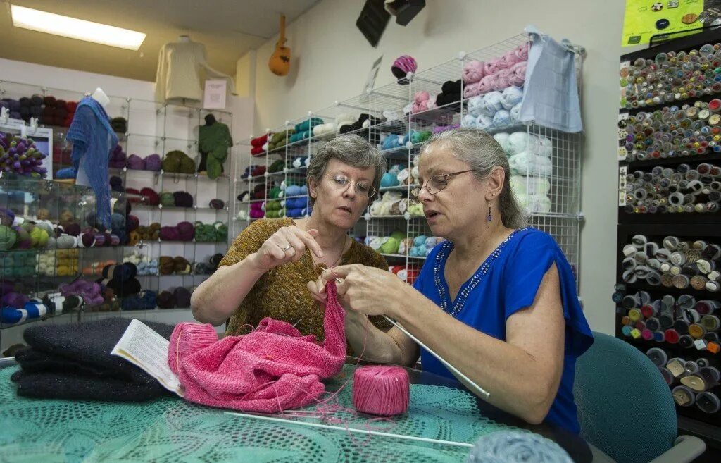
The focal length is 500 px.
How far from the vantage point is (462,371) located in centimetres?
107

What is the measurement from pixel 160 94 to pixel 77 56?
2.28 metres

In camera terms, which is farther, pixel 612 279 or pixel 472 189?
pixel 612 279

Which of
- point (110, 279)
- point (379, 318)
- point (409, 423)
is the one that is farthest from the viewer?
point (110, 279)

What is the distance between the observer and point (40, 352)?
104 cm

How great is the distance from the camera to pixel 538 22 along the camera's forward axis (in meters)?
3.12

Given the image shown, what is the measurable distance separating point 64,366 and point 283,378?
1.48 feet

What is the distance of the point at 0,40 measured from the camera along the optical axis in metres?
7.03

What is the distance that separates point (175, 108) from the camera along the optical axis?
6582 mm

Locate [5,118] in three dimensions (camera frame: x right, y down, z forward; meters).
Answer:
(-2.90, -0.93, 4.11)

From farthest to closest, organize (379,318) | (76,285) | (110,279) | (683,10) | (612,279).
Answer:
(110,279) → (76,285) → (612,279) → (683,10) → (379,318)

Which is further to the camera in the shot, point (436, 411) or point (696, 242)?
point (696, 242)

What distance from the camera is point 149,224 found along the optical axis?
6.33 meters

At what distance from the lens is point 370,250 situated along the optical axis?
2084 millimetres

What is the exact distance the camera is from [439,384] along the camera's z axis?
124 centimetres

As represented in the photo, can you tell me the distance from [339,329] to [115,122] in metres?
5.85

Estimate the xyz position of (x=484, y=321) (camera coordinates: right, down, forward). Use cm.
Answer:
(34, 24, 137)

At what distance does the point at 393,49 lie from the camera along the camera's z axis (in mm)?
4527

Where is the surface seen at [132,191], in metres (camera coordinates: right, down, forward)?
(-2.80, -0.49, 6.19)

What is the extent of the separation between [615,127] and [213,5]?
4.97 m

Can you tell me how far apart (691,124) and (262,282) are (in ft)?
6.09

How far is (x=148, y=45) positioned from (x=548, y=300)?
297 inches

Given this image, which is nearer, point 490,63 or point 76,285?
point 490,63
